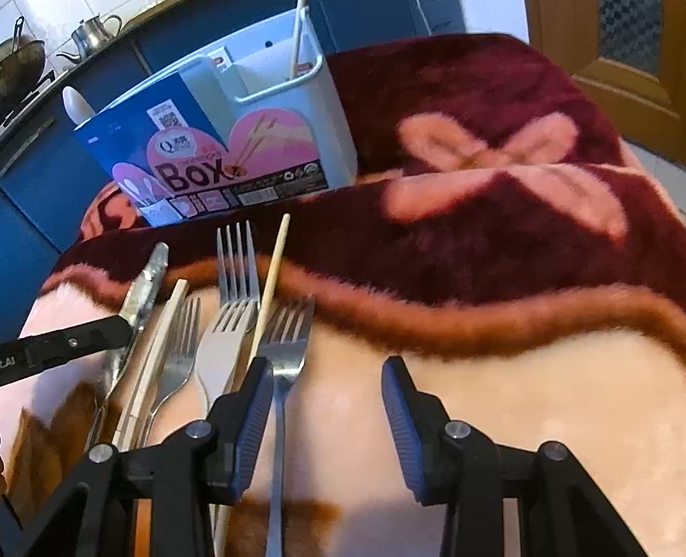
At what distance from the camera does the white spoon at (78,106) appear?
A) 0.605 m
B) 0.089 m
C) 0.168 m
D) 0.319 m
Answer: C)
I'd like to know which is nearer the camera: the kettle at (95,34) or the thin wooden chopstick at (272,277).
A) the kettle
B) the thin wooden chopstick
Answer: B)
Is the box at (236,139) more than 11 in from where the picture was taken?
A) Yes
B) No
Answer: B)
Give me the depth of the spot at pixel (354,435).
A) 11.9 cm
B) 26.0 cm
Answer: A)
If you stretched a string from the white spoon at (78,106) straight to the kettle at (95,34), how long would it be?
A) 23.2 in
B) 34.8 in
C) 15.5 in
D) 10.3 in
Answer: B)
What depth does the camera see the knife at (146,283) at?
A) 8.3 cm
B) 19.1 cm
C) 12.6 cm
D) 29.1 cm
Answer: B)
